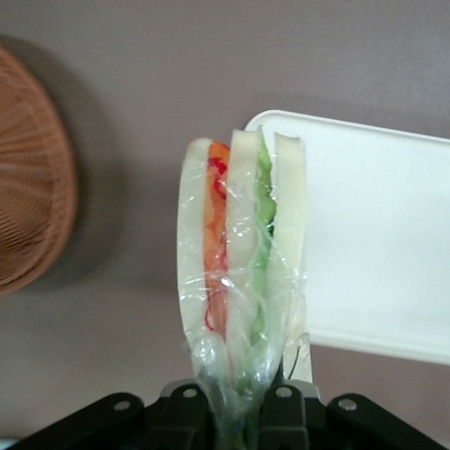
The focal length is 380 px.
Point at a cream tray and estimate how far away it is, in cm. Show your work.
Location: (430, 255)
Opposite edges: (384, 355), (421, 135)
Size in the image = sqrt((421 - 384)^2 + (355 - 135)^2) = 223 px
True size ≈ 26.9 cm
Distance = focal length * true size / size in the image = 380 * 26.9 / 223 = 45.8 cm
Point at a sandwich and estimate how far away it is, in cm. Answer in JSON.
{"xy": [243, 265], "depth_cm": 14.4}
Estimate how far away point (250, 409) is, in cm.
12.8
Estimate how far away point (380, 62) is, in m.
0.385
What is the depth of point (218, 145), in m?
0.164
